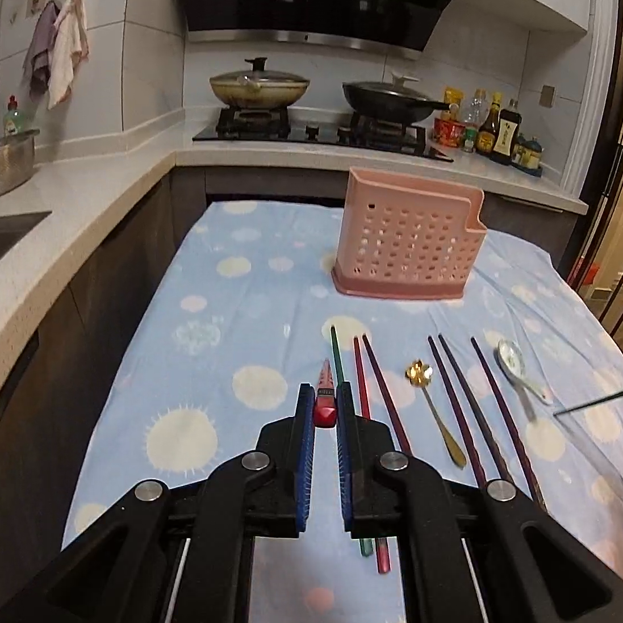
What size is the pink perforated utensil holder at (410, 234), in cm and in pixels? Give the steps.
Actual size ≈ 15.8 cm
Edge pixels: (401, 298), (422, 177)
Size in the image = √((422 − 401)² + (298 − 177)²) = 123 px
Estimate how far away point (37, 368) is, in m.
0.292
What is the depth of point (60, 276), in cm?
33.4
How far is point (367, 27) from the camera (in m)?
0.975
